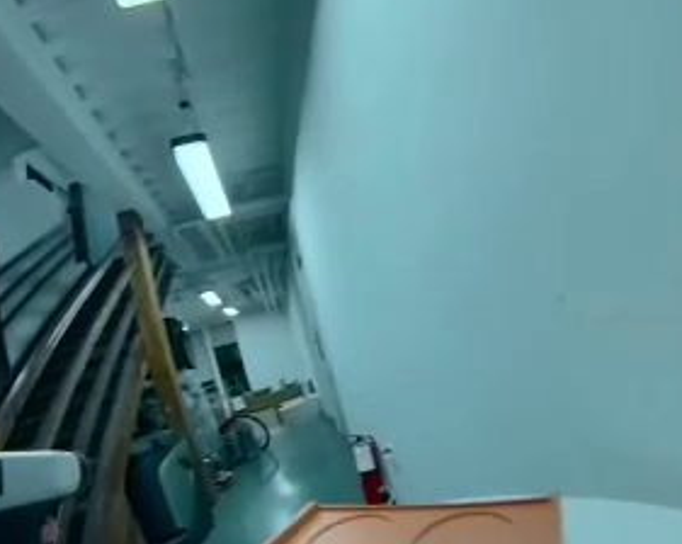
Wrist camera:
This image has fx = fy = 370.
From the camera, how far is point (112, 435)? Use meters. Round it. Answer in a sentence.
Along the camera's viewing axis, point (112, 435) is 1.7 m out.
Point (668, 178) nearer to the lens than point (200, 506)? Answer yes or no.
Yes.
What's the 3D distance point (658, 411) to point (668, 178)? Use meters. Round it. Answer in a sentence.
From point (658, 411) to point (668, 178) it is 0.2 m.
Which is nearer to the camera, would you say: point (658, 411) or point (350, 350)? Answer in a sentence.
Weighing point (658, 411) against point (350, 350) for camera distance, the nearer is point (658, 411).
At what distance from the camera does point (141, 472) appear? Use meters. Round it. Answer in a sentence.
Measured from the camera, point (141, 472) is 1.7 m away.
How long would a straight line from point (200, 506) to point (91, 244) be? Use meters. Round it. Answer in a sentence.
As the crow flies, point (200, 506) to point (91, 244) is 3.7 m.
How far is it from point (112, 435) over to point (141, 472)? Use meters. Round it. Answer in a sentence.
The direct distance between point (112, 435) and point (141, 472) works out to 0.3 m.
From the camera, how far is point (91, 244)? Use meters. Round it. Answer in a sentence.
From the viewpoint of this photo, point (91, 244) is 4.4 m away.
